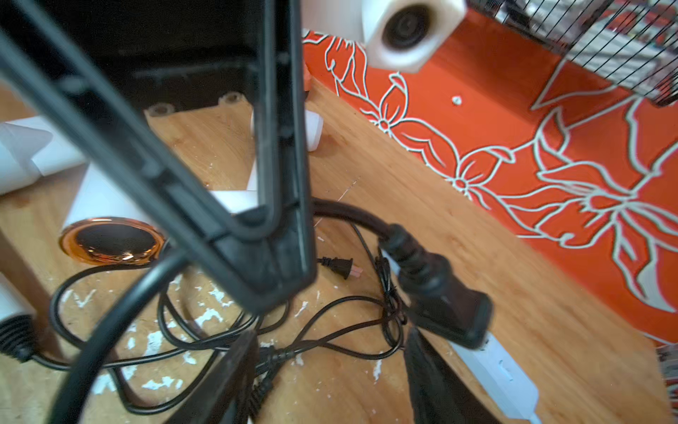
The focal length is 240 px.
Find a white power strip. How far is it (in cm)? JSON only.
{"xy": [503, 370], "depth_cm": 27.5}
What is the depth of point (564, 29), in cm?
29.4
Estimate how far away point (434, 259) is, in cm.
8.8
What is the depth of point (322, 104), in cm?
59.2
